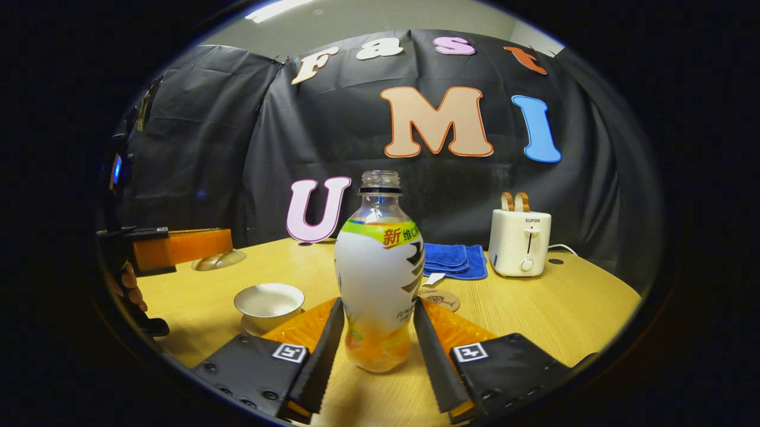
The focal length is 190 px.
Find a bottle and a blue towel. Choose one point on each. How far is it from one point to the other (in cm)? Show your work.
Bottle: pixel (378, 242), depth ≈ 10.9 cm
Blue towel: pixel (476, 273), depth ≈ 41.4 cm
Difference in the image plane ≈ 28.0 cm
Depth difference = 41.4 - 10.9 = 30.5 cm
Distance = √(difference in the image plane² + depth difference²) = √(28.0² + 30.5²) = 41.4 cm
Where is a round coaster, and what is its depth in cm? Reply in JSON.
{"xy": [442, 297], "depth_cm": 32.1}
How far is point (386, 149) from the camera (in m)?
0.633
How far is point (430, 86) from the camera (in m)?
0.554
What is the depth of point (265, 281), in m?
0.351
